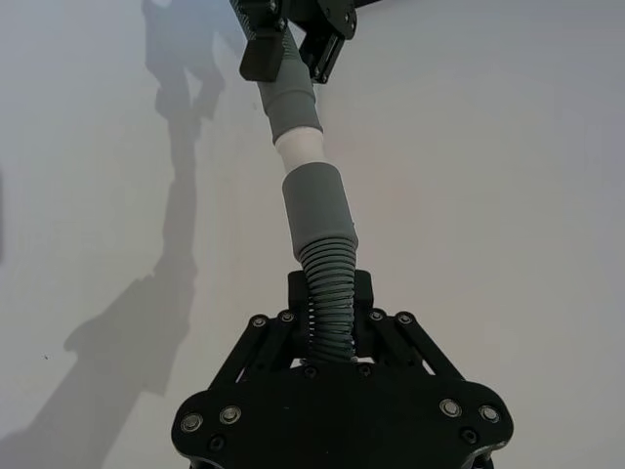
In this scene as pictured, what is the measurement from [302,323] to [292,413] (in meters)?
0.06

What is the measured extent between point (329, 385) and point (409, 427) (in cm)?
2.5

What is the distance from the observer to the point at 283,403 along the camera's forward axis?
0.11 meters

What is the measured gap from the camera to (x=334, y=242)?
0.555 feet

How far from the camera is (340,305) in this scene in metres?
0.16

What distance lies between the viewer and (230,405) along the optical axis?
105 mm

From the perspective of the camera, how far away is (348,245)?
169 mm

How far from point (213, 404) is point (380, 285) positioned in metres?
0.50

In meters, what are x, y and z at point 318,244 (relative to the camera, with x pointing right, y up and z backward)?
(0.002, -0.005, -0.169)

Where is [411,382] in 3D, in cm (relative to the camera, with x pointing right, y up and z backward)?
(2.9, -4.4, -11.3)

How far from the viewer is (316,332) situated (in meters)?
0.16

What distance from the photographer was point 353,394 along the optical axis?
0.359ft

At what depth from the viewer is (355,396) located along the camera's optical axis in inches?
4.28

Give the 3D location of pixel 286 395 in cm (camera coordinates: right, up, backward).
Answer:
(-0.8, -4.6, -10.9)

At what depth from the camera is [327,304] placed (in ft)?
0.53
